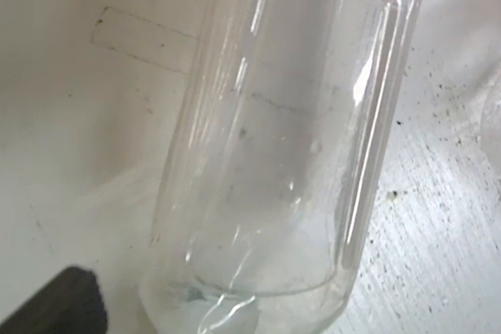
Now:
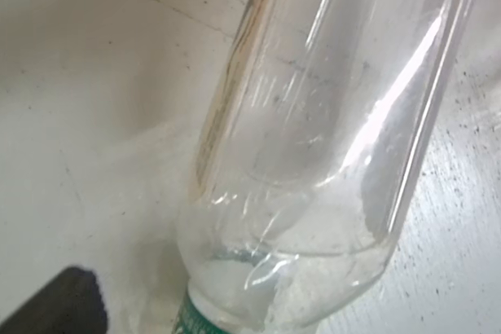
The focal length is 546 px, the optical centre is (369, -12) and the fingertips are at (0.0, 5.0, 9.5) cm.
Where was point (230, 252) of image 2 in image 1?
[204, 293]
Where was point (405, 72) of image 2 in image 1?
[349, 102]
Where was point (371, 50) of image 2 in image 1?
[338, 73]
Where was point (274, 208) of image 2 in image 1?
[246, 245]
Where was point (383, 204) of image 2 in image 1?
[342, 236]
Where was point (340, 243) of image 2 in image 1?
[305, 278]
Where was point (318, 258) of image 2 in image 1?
[280, 296]
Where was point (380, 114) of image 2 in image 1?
[347, 139]
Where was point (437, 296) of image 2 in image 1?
[430, 315]
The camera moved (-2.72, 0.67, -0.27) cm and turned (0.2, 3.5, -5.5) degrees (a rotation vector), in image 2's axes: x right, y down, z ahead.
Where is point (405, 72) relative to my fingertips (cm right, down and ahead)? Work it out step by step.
Same point in image 1: (349, 102)
Lens distortion: small
Without the rotation = (349, 102) rotated by (-0.2, -3.5, 5.5) degrees = (304, 100)
Disparity in x = 304 - 405 = -101 px
Pixels from centre = 304 - 369 = -65 px
Depth = (focal length · move right - pixels from centre · move ahead) / disparity = (546 · (-2.72) - (-65) · (-0.27)) / (-101) = (-1485.12 - 17.55) / (-101) = -1502.67 / (-101) = 14.9 cm
Right of the camera = (x - centre x) · depth / focal length = (405 - 369) · 14.9 / 546 = 1.0 cm
Down from the camera = (y - centre y) · depth / focal length = (72 - (-12)) · 14.9 / 546 = 2.3 cm
Offset = (right, down, depth) - fingertips = (1.0, 2.3, 14.9) - (0.0, 5.0, 9.5) = (1.0, -2.7, 5.4) cm
Between the fingers? no
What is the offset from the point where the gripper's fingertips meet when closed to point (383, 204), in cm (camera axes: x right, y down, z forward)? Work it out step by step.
Same point in image 1: (342, 236)
Lens distortion: small
Without the rotation = (342, 236) rotated by (-0.2, -3.5, 5.5) degrees = (284, 234)
Disparity in x = 284 - 383 = -99 px
Pixels from centre = 284 - 369 = -85 px
Depth = (focal length · move right - pixels from centre · move ahead) / disparity = (546 · (-2.72) - (-85) · (-0.27)) / (-99) = (-1485.12 - 22.95) / (-99) = -1508.07 / (-99) = 15.2 cm
Right of the camera ≈ 0.4 cm
Down from the camera ≈ 5.7 cm
Offset = (right, down, depth) - fingertips = (0.4, 5.7, 15.2) - (0.0, 5.0, 9.5) = (0.4, 0.7, 5.7) cm
Between the fingers? no
